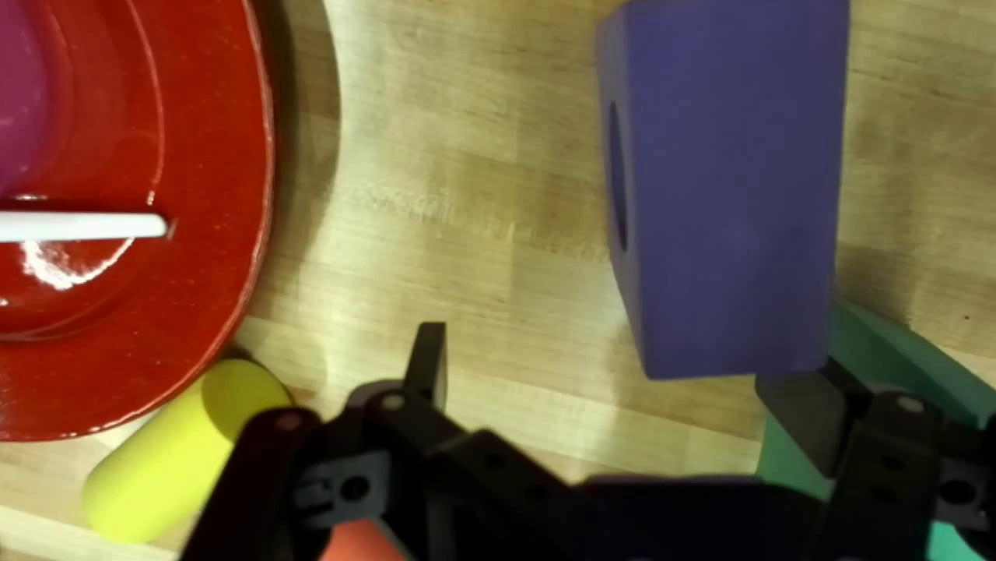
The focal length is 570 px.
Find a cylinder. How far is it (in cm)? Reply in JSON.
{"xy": [144, 487], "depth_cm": 20.1}
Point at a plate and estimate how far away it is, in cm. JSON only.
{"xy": [215, 155], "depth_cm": 17.8}
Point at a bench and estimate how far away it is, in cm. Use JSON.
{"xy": [436, 202], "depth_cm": 19.2}
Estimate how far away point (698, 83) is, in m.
0.101
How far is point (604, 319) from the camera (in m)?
0.200
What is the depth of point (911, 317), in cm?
18.8
